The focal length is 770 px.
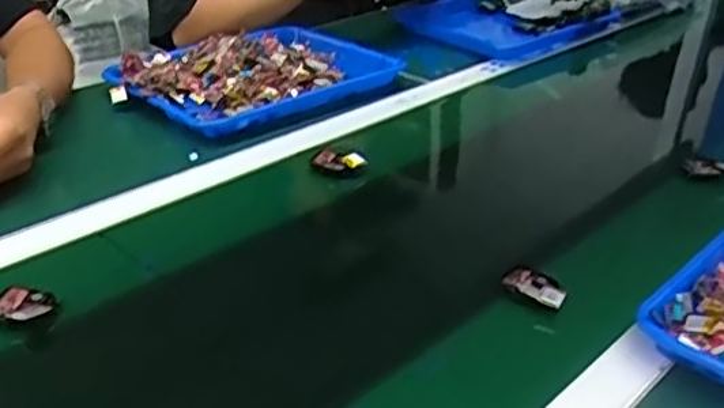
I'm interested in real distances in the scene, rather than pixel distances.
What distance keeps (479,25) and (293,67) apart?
0.564 m

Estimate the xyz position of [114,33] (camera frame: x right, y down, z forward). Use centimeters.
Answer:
(-72.4, -50.0, 225.4)

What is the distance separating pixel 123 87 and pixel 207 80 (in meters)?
0.100

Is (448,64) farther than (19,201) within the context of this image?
Yes

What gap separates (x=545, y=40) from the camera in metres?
1.166

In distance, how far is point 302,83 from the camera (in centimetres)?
96.9

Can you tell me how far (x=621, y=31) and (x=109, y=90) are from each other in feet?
2.873

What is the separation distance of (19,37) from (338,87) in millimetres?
392

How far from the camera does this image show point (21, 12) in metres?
0.986

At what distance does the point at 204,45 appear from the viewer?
1.007m

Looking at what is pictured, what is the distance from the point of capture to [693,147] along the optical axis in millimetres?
2005

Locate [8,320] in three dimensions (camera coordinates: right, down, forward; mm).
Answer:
(-259, 85, 563)

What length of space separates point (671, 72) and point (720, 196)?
3.277ft

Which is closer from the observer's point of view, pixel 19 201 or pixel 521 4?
pixel 19 201

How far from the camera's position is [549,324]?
619mm

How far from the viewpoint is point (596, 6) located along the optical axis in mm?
1288

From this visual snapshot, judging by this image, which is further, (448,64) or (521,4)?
(521,4)

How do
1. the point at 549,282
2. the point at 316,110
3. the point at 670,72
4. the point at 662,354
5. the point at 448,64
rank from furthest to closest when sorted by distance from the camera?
the point at 670,72
the point at 448,64
the point at 316,110
the point at 549,282
the point at 662,354

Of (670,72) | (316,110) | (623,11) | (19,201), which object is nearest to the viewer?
(19,201)

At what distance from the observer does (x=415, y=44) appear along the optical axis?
1.157m

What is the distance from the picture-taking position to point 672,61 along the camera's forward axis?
1.787 meters

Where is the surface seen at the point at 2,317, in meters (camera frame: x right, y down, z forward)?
(-0.263, 0.083, 0.563)

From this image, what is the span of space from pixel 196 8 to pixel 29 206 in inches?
20.28
